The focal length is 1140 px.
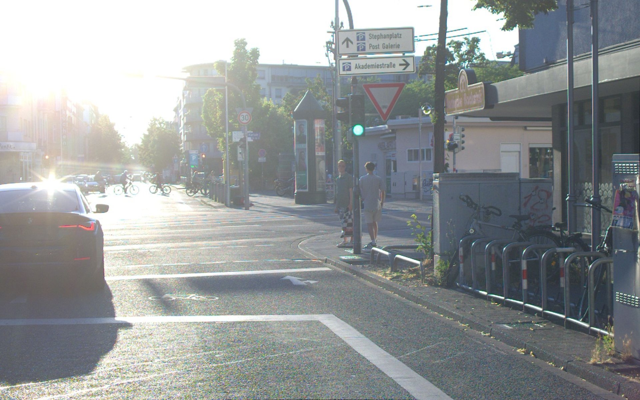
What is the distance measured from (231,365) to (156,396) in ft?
5.03

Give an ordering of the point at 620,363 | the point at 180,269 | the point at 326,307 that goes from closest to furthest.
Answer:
the point at 620,363
the point at 326,307
the point at 180,269

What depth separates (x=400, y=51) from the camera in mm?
21983

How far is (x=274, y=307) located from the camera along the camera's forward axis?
13.6 m

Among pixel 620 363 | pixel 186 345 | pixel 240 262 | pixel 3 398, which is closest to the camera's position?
pixel 3 398

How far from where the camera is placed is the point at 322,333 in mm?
11449

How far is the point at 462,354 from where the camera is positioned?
10112 millimetres

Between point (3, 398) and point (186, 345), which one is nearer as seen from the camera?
point (3, 398)

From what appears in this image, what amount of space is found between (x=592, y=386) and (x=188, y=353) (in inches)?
139

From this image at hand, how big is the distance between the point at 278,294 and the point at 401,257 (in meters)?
5.78

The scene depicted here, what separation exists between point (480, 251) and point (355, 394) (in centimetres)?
589

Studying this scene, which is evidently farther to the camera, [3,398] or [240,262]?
[240,262]

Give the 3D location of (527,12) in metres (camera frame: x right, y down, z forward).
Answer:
(3.27, -2.84, 17.82)

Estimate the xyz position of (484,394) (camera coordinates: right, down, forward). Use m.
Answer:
(1.19, 1.41, 8.17)

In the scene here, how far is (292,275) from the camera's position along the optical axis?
1797 cm

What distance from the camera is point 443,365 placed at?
9463mm

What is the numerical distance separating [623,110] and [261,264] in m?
9.57

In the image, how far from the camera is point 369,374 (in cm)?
893

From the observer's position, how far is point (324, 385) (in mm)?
8391

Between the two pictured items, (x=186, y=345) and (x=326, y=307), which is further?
(x=326, y=307)

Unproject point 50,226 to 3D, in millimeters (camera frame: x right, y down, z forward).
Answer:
(-3343, 383, 14256)

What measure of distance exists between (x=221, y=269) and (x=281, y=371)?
1001cm

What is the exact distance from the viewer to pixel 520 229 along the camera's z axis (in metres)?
15.0
